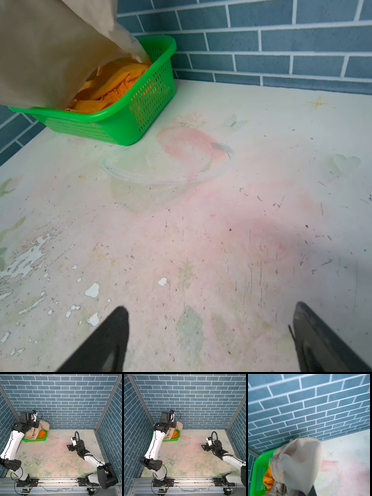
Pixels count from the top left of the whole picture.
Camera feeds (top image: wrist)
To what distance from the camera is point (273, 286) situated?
221 millimetres

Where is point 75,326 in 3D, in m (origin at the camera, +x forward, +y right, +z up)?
(0.273, -0.136, -0.164)

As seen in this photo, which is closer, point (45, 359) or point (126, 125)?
point (45, 359)

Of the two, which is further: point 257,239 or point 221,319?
point 257,239

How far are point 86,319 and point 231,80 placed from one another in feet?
1.689

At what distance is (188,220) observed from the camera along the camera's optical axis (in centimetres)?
30.7

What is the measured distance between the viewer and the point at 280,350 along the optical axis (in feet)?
0.618

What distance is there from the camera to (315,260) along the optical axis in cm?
22.1

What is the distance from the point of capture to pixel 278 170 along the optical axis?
307 millimetres

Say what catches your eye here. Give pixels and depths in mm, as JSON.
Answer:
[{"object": "orange shorts", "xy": [113, 80], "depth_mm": 503}, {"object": "flowered counter", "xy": [258, 193], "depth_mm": 295}, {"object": "green basket", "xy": [148, 106], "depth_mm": 449}]

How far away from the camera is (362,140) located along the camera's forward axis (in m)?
0.288

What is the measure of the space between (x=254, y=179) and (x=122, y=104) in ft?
0.815

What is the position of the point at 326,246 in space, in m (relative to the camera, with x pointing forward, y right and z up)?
(0.226, 0.162, -0.065)

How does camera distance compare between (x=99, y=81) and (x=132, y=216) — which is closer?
(x=132, y=216)

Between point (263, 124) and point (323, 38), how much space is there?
0.526 ft

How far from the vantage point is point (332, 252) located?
22.0cm

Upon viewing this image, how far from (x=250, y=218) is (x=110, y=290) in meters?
0.207

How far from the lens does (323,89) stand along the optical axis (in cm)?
39.5
